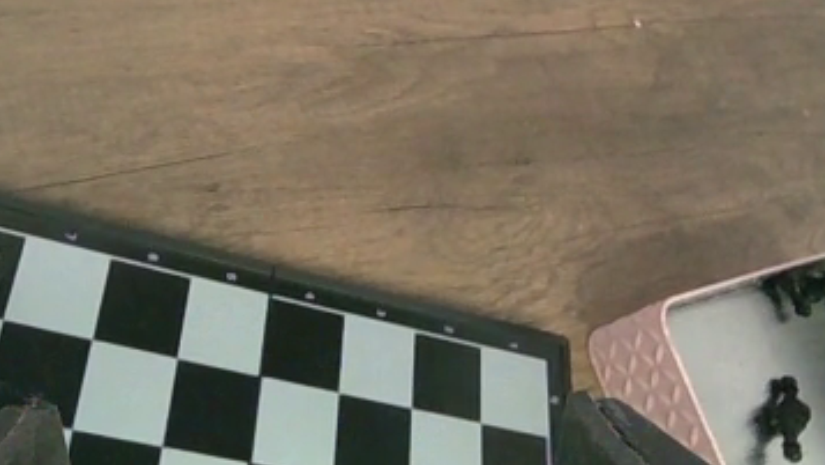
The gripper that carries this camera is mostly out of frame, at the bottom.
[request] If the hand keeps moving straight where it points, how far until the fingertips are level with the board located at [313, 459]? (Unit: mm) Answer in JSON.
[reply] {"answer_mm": 179}
